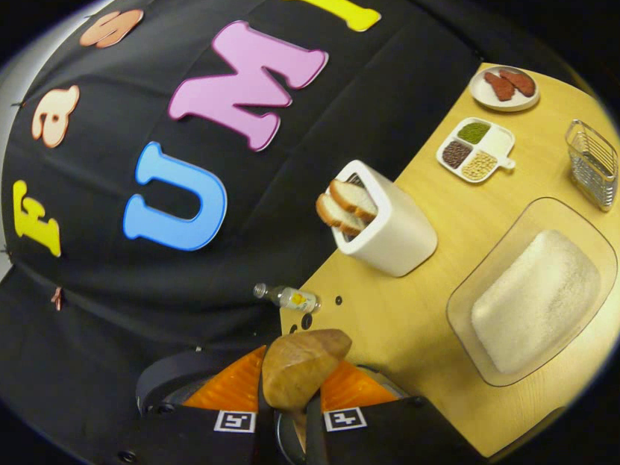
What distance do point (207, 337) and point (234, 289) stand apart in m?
0.333

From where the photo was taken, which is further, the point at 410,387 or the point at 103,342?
the point at 103,342

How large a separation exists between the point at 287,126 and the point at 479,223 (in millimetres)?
476

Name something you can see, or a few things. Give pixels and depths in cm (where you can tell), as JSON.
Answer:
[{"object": "wire basket", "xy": [590, 164]}, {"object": "wooden spoon", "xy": [299, 366], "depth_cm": 7.6}, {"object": "wooden table", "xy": [404, 317], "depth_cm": 40.3}, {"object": "small bottle", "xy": [288, 296], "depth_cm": 59.7}, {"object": "chopstick holder", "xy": [396, 235], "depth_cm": 34.9}, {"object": "small plate", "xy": [487, 93]}]

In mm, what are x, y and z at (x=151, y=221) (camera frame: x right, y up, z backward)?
(-440, 40, -562)

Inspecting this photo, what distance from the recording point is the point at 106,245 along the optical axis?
56.4cm

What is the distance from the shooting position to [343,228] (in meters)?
0.402

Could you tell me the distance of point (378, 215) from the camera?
35.5 centimetres

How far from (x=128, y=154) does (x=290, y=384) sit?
2.195 feet

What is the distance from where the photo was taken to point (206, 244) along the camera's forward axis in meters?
0.640

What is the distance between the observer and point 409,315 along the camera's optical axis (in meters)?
0.395

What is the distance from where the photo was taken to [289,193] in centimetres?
61.9

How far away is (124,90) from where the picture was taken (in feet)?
1.169

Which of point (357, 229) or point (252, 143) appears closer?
point (357, 229)

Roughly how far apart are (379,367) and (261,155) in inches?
23.68

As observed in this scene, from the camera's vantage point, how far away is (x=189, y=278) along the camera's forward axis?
698mm

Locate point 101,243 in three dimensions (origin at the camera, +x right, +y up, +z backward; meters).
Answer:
(-0.675, -0.034, -0.556)

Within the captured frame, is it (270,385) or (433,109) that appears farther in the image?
(433,109)
